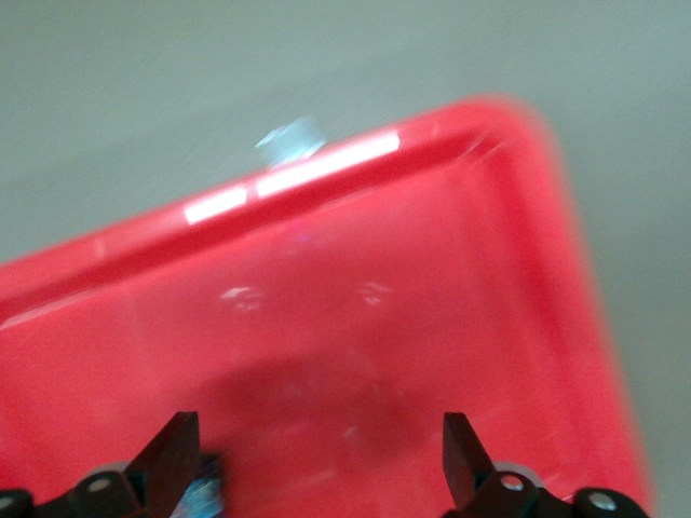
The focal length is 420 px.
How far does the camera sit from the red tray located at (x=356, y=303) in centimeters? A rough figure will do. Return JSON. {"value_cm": 22}
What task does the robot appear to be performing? Possibly picking up or placing a small item
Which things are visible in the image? A red tray, two black gripper fingers, a small pale translucent item at the tray's edge, and a partly hidden bluish item near the left finger are visible.
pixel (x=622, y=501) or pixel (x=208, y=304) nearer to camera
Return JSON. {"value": "pixel (x=622, y=501)"}
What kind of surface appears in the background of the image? A plain grey-green surface
